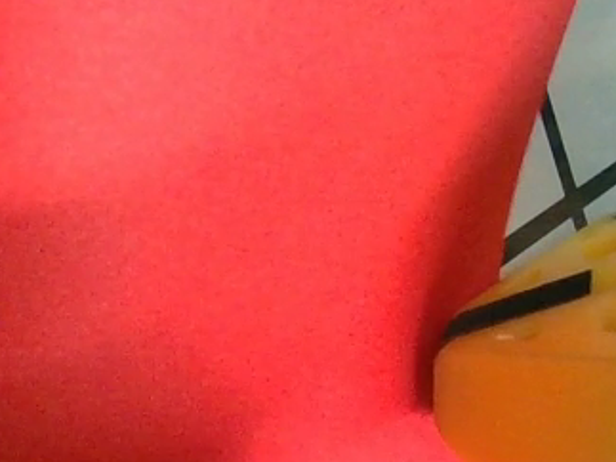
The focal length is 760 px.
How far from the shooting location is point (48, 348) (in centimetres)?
8.4

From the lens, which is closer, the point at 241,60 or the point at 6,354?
the point at 6,354

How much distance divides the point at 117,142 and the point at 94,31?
13 mm

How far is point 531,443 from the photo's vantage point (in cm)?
9.2

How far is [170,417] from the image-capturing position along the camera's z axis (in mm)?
93

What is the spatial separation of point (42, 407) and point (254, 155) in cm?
4.3

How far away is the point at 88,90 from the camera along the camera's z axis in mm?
87

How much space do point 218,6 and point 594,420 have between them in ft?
0.22

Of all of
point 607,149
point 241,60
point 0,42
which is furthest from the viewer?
point 607,149

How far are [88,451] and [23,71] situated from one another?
44mm

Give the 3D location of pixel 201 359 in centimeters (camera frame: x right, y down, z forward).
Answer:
(-1.4, 1.7, 9.6)

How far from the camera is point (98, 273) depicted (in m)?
0.09

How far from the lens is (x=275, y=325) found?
0.10m

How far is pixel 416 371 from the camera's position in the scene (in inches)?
4.71

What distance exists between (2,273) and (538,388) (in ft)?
0.21

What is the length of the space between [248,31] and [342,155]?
2.2cm

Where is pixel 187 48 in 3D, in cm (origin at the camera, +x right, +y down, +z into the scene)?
(-1.5, -2.3, 9.7)

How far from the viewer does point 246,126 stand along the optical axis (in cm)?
10.2

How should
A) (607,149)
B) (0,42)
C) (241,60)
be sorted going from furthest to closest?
(607,149) > (241,60) > (0,42)

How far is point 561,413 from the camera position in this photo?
0.09 meters

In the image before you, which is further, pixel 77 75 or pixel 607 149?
pixel 607 149

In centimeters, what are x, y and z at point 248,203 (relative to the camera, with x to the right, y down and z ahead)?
(-0.8, -0.4, 10.2)

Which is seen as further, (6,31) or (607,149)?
(607,149)
